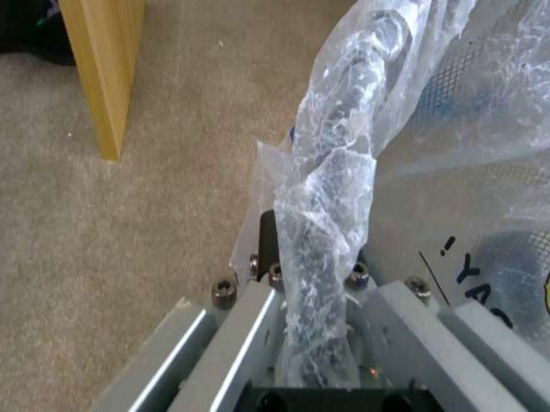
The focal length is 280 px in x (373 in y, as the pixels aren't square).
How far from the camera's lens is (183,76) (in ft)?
1.918

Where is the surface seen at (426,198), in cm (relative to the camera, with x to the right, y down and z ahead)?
(12.6, -0.6, 23.1)

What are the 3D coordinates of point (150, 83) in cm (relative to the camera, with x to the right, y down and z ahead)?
(-24.5, -18.5, 55.7)

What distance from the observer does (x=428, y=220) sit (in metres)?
0.235

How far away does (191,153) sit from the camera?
0.498 metres

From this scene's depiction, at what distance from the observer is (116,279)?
378 mm

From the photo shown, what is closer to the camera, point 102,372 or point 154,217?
point 102,372

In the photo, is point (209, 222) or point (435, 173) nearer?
point (435, 173)

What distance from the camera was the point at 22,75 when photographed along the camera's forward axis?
500 millimetres

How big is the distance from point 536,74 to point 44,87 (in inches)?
26.19

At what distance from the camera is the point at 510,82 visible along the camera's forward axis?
17.5 cm

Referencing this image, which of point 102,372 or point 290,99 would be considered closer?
point 102,372

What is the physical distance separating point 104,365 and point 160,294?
86 millimetres

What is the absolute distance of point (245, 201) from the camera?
0.478 m

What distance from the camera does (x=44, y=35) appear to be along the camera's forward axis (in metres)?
0.534

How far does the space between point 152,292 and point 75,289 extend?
0.094 meters

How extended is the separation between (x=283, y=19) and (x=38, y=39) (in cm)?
55.6
